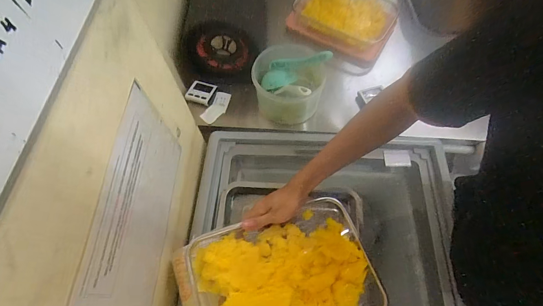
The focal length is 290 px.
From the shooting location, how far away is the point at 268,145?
2.365 ft

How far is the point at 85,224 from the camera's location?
1.060 feet

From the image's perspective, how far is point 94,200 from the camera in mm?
337

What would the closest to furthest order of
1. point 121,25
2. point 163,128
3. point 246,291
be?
point 121,25
point 246,291
point 163,128

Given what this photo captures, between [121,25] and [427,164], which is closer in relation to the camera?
[121,25]

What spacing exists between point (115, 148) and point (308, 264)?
34.6 cm

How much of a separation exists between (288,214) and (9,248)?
1.204ft

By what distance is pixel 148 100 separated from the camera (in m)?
0.454

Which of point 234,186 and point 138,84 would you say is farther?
point 234,186

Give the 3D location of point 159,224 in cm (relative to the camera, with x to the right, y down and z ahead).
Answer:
(-18.6, 11.8, 48.9)

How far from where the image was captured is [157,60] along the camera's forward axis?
48.2cm

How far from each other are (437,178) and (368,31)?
1.549 ft

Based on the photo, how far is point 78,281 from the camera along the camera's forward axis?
0.309 m

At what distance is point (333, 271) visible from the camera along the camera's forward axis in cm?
49.7

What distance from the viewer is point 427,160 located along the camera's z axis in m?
0.697

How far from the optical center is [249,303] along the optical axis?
0.452m

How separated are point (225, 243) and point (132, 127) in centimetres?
23.6

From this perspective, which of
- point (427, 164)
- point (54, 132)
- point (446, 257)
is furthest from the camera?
point (427, 164)

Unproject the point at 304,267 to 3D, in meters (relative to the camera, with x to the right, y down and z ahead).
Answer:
(0.055, 0.190, 0.492)

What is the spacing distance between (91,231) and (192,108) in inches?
20.11

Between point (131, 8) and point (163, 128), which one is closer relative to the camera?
point (131, 8)

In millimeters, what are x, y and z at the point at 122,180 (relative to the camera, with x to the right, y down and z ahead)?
(-196, 37, 388)

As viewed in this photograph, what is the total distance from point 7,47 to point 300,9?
92.4cm
